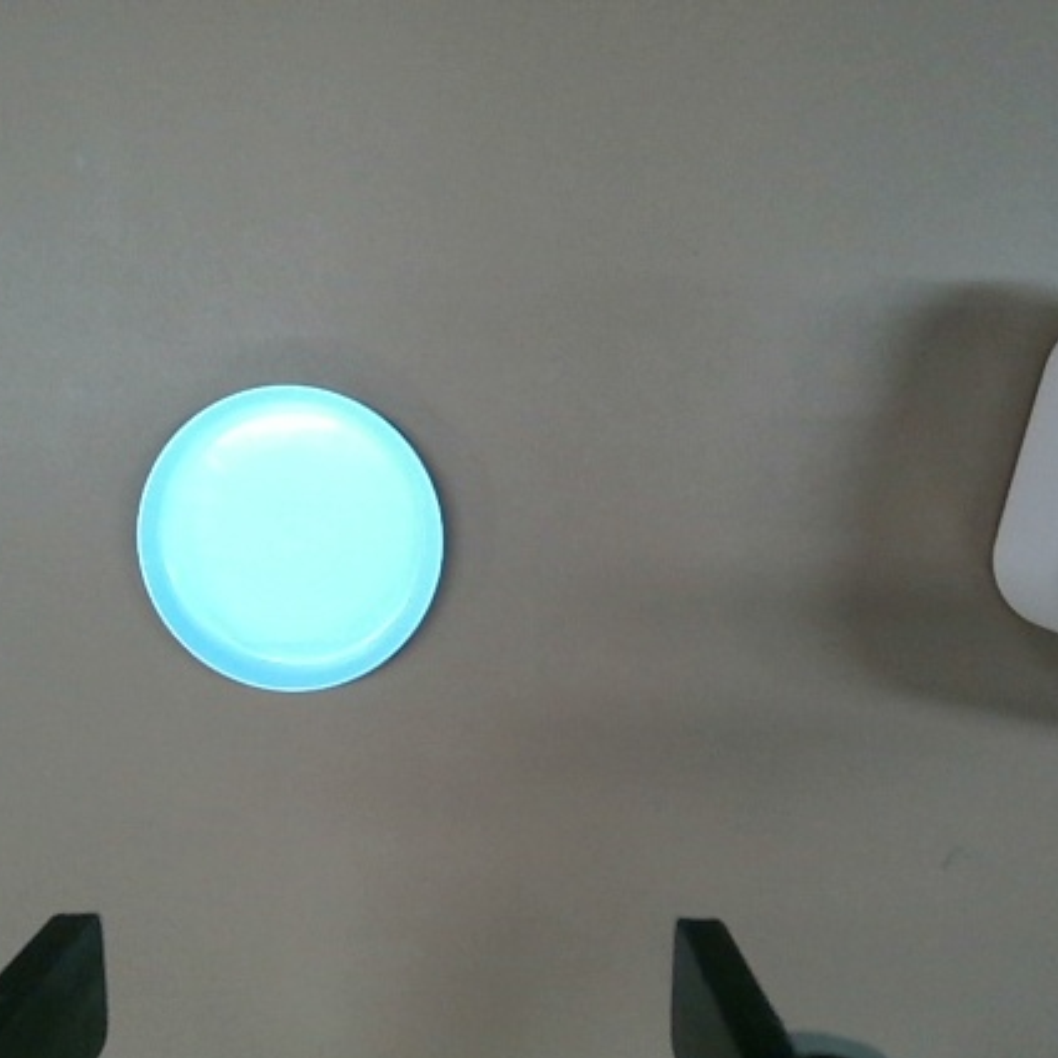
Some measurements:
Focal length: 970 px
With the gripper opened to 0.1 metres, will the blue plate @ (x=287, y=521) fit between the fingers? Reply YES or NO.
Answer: NO
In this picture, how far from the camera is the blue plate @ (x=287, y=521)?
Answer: roughly 0.60 metres
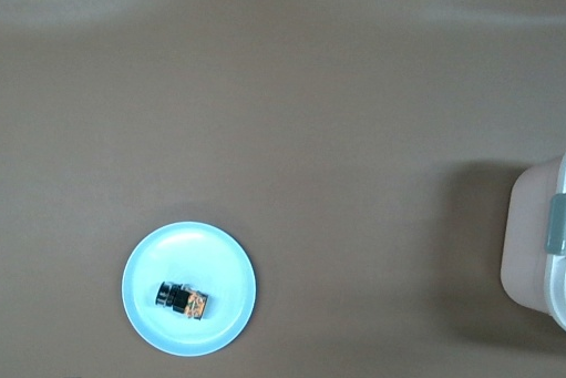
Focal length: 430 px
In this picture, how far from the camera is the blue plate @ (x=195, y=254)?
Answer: roughly 0.61 metres
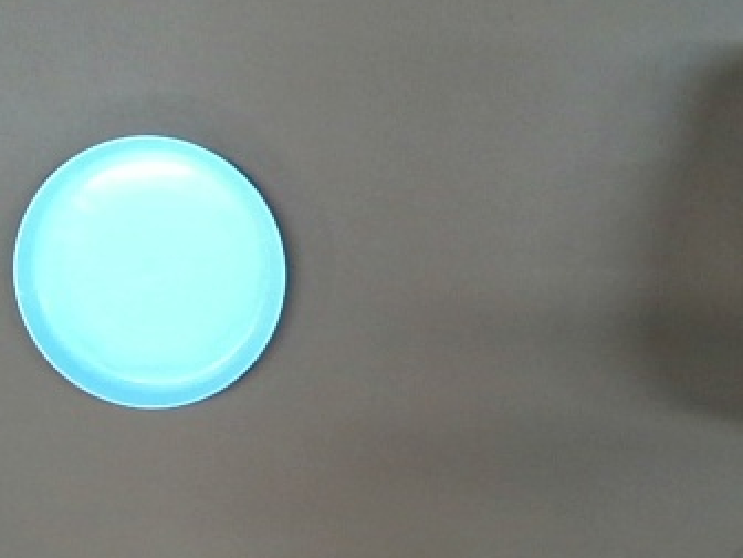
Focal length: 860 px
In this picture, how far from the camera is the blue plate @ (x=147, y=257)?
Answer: roughly 0.59 metres
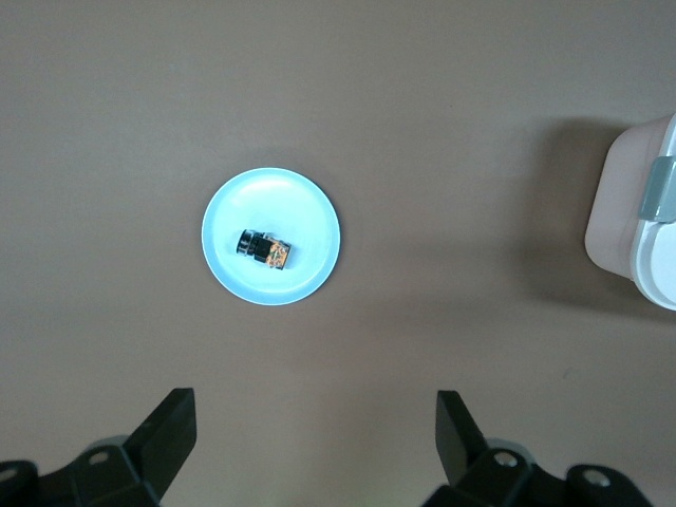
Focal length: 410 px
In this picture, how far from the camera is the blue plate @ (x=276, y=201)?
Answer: roughly 0.55 metres
